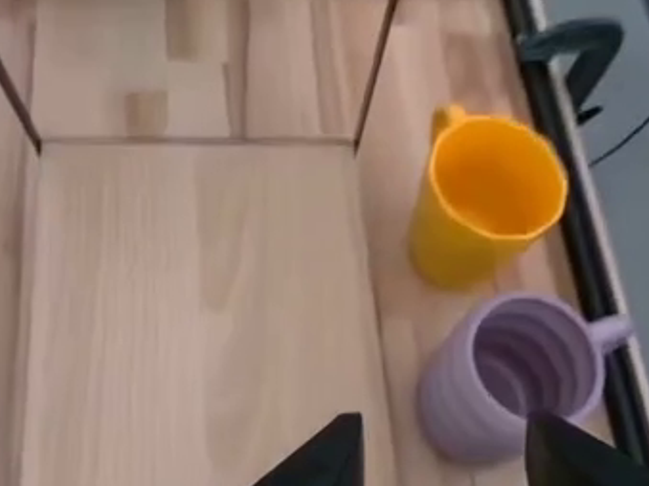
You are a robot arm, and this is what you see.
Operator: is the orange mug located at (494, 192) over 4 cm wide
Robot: yes
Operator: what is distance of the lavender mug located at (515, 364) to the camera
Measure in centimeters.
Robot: Depth: 38.8 cm.
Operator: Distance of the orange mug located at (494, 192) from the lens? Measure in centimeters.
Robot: Somewhere near 42.8 cm.
